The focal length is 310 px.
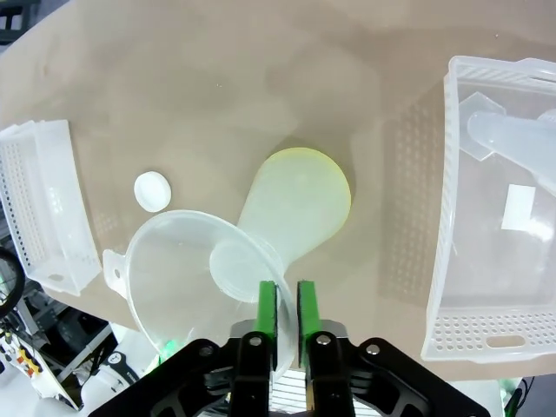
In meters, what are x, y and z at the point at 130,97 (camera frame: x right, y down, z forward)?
(-0.192, -0.150, 0.357)

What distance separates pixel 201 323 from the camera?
173mm

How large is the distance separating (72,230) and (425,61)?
0.550m

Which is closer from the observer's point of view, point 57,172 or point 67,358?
point 57,172

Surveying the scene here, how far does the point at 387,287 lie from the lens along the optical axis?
348mm

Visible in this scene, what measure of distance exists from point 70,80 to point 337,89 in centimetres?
39.6

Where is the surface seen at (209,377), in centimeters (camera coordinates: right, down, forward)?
(-2.1, 5.0, 8.5)

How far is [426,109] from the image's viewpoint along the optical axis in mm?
268

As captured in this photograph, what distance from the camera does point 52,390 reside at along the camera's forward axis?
1287mm

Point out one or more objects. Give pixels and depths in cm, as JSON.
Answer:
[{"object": "funnel", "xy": [187, 270], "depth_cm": 17.3}]

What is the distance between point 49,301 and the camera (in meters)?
1.500

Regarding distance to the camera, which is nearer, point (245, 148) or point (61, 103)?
point (245, 148)

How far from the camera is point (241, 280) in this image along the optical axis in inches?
7.03

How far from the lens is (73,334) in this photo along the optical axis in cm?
174.8

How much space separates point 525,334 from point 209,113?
1.463ft

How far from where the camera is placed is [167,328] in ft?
0.536

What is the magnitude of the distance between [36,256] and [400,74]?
717mm

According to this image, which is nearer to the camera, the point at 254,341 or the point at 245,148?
the point at 254,341
